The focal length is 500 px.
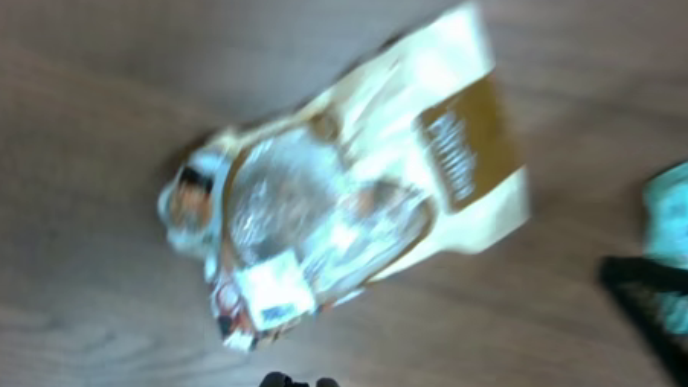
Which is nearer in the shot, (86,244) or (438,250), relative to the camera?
(86,244)

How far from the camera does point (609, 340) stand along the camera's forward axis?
39.6 cm

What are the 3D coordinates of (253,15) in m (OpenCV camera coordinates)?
(-0.053, -0.102, 0.290)

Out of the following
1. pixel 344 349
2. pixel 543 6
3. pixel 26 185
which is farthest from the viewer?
pixel 344 349

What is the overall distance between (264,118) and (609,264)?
0.202m

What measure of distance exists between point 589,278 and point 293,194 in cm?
23.8

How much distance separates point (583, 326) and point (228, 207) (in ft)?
0.941

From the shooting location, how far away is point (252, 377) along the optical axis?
339 mm

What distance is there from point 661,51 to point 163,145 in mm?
329

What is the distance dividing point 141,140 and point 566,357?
35.0 cm

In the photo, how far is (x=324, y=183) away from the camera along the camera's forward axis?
0.939 ft

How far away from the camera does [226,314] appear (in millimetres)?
305

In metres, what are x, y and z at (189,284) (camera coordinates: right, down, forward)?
(-0.101, 0.060, 0.315)

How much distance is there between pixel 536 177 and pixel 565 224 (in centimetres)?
4.4

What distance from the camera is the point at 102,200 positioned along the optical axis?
29.2 cm

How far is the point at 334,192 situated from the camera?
28.7 centimetres

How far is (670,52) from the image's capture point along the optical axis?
0.352m

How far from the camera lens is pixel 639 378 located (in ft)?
1.352

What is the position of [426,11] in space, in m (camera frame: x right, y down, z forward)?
(0.049, -0.109, 0.311)

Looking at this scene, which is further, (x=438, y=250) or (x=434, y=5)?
(x=438, y=250)

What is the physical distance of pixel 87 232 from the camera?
294mm

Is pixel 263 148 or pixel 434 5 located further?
pixel 434 5

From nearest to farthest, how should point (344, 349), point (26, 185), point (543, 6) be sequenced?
point (26, 185), point (543, 6), point (344, 349)
